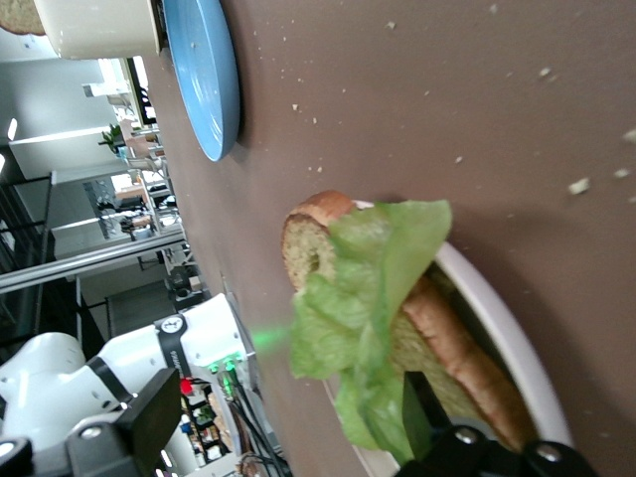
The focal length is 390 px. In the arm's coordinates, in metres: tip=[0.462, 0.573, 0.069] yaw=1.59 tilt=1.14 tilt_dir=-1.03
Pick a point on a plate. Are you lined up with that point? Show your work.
Plate: at (200, 86)
Spot straight below the gripper: (355, 352)
Error right in the picture ≈ -0.389 m
Error up in the picture ≈ 0.041 m
Picture right, in the arm's axes = (cos(yaw), sin(yaw)) = (cos(1.59), sin(1.59)) = (-0.019, 1.000)
Picture up, in the arm's axes = (-sin(yaw), cos(yaw)) = (-1.000, -0.019)
Move = error right × picture right + error up × picture up = -0.389 × (-0.019, 1.000) + 0.041 × (-1.000, -0.019) = (-0.034, -0.390) m
Goal = tip + move = (0.462, 0.573) + (-0.034, -0.390) = (0.428, 0.183) m
Distance to move = √((-0.034)² + (-0.390)²) = 0.391 m
Lined up (within 0.02 m)? 0.391 ≥ 0.02, so no
